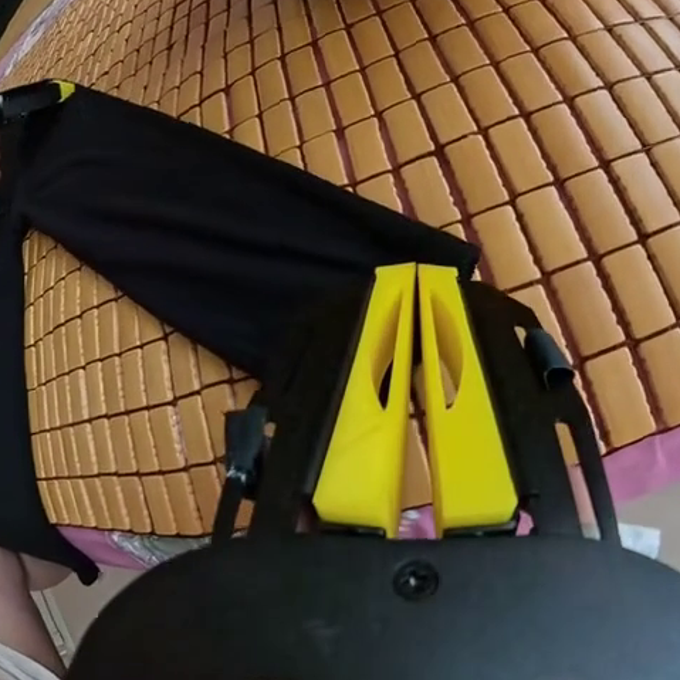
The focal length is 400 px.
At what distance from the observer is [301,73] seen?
218mm

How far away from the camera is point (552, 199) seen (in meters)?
0.151

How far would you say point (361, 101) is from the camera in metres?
0.198

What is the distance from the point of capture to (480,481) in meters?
0.063

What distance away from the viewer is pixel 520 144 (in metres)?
0.158

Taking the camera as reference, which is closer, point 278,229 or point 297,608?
point 297,608

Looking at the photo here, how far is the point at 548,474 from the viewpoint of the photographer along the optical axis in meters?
0.061

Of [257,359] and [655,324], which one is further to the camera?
[257,359]

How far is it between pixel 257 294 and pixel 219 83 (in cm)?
17.1

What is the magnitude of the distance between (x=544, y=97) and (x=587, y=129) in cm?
2.9

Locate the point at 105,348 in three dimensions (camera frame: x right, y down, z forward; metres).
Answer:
(-0.166, 0.011, 0.262)

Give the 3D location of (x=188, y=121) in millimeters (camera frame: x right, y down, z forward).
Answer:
(-118, -152, 255)

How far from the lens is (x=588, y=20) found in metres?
0.142

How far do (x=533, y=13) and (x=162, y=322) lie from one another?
29.2 centimetres

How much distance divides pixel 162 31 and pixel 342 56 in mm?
244

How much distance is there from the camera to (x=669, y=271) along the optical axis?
0.127m

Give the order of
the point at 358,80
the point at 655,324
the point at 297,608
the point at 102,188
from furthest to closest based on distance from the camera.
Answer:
the point at 102,188 → the point at 358,80 → the point at 655,324 → the point at 297,608

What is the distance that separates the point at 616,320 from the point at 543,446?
0.108 m

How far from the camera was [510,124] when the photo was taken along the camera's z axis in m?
0.160

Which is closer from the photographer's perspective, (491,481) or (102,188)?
(491,481)

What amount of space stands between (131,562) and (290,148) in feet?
1.000

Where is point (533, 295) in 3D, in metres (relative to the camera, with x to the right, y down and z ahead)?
(0.081, -0.017, 0.154)

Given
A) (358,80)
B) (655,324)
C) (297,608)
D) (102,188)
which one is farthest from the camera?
(102,188)
